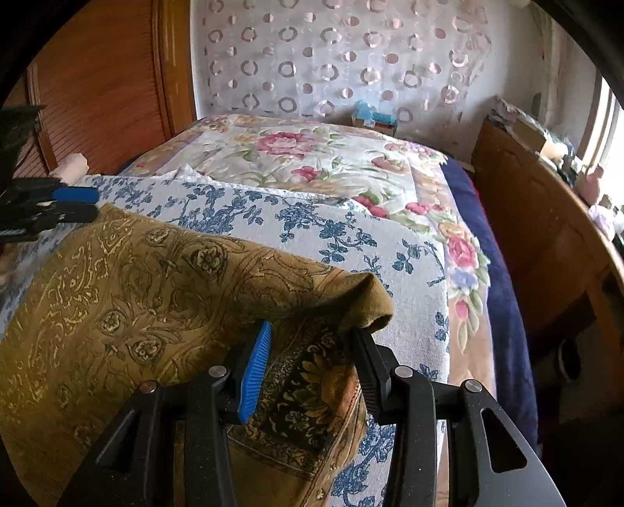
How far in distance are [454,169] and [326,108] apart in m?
1.130

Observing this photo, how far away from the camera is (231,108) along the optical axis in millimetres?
1720

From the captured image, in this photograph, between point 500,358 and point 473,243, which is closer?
point 500,358

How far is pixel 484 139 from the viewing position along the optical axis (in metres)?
1.308

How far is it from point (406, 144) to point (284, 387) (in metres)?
1.343

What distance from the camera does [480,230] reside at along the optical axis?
695 mm

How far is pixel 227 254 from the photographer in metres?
0.125

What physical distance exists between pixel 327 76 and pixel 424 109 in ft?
2.493

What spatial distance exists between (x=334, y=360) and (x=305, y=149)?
1.007 m

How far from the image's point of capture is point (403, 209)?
2.424 ft

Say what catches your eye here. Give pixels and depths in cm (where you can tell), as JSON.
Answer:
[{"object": "wooden wardrobe", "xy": [101, 86]}, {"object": "circle-patterned curtain", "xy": [335, 66], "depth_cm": 134.1}, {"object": "olive cloth", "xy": [163, 280], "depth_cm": 12.3}]

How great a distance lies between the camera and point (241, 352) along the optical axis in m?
0.086

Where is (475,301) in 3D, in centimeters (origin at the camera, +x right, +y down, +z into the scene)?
(39.0, 8.0, 48.4)

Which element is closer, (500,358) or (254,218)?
(254,218)

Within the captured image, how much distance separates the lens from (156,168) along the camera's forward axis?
2.540ft

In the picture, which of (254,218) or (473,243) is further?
(473,243)

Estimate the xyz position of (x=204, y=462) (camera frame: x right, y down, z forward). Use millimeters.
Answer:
(-24, 45, 39)

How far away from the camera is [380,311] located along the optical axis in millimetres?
106
